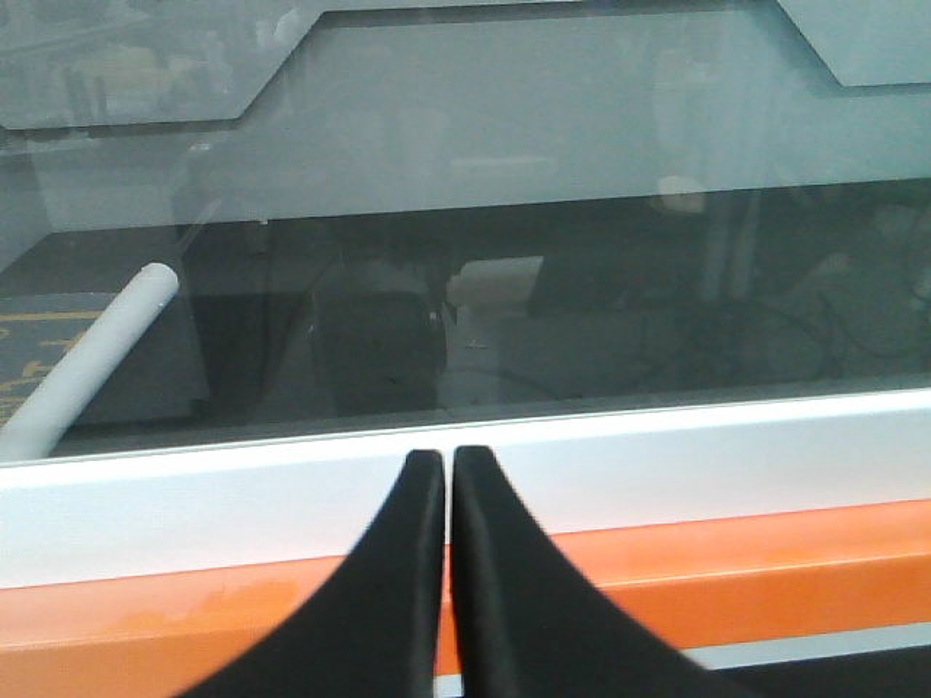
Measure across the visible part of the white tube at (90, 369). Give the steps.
True span ≈ 3.4 cm
Opposite edges: (68, 350), (104, 381)
Span in the image = √((104 - 68)² + (381 - 350)²) = 48 px
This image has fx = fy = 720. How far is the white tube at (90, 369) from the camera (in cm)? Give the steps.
Distance from the camera = focal length · true span / span in the image = 720 · 3.4 / 48 = 51.0 cm
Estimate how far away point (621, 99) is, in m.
0.893
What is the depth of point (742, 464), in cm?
21.0
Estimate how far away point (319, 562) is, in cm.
20.8
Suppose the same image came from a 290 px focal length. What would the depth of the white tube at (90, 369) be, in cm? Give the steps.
Distance from the camera = focal length · true span / span in the image = 290 · 3.4 / 48 = 20.5 cm
